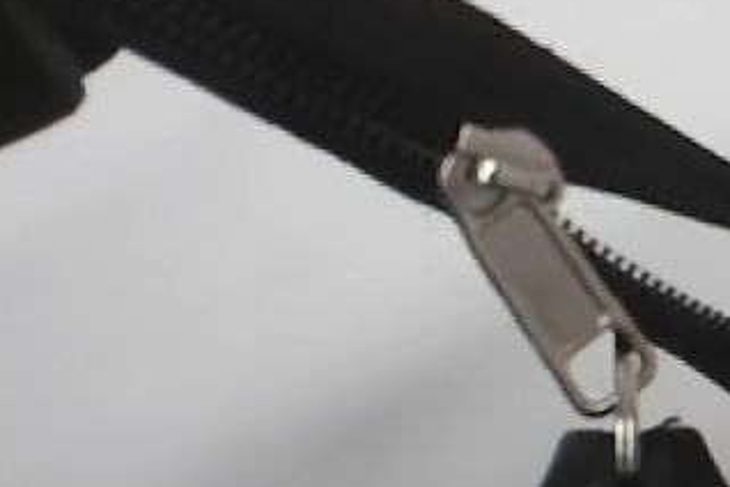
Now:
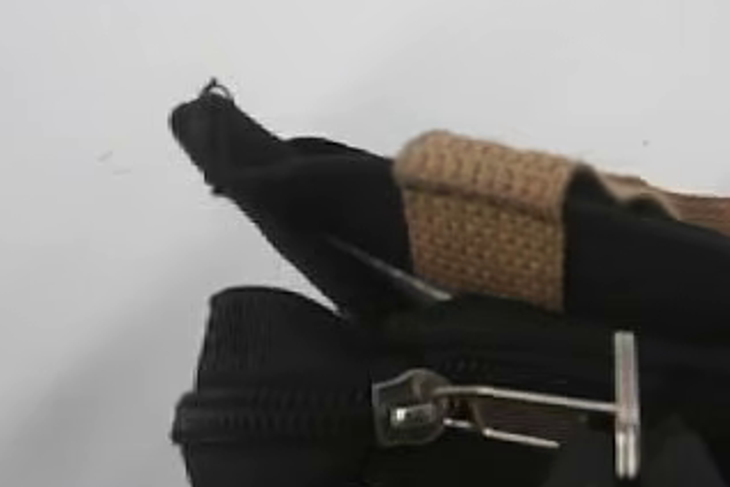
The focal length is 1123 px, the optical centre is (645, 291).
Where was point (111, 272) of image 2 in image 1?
[398, 271]
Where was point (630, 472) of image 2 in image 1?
on the gripper
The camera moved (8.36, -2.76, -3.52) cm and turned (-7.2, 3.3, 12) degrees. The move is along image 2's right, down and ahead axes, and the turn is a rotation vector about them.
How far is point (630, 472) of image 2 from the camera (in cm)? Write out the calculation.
Same point in image 1: it moves with the camera, so can't triangulate
Estimated depth ≈ 10.7 cm
